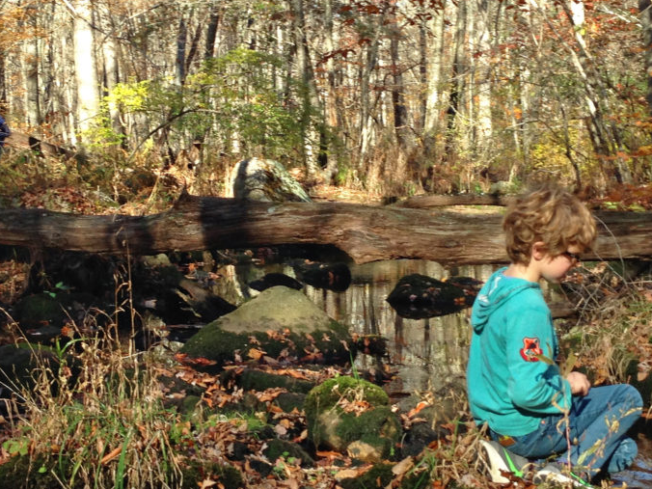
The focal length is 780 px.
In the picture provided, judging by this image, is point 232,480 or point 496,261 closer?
point 232,480

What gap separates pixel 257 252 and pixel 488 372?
10299mm

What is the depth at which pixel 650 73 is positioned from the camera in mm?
11185

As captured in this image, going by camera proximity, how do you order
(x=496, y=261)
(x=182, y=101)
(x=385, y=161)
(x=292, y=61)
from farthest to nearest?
(x=292, y=61)
(x=385, y=161)
(x=182, y=101)
(x=496, y=261)

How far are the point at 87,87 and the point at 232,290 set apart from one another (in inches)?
358

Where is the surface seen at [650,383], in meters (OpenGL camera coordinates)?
(2.52, -1.08, -6.12)

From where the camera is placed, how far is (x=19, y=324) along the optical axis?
8.40m

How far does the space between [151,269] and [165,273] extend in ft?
1.21

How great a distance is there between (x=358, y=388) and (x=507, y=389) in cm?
201

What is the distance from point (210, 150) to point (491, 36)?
12.1 m

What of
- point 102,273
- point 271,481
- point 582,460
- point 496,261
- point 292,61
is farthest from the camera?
point 292,61

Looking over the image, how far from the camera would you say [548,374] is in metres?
3.53

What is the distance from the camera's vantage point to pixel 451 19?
3633cm

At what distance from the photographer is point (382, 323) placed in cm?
929

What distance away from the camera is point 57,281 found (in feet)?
31.9

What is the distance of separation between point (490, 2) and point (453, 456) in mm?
28318

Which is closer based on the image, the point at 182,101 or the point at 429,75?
the point at 182,101

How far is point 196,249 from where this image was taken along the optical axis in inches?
348

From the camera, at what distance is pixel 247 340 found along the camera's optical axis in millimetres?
7666

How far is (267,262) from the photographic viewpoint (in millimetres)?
13292

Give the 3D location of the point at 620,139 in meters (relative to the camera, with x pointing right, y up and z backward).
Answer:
(4.39, 1.57, -11.68)

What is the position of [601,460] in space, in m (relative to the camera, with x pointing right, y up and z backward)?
(1.32, -1.04, -3.80)
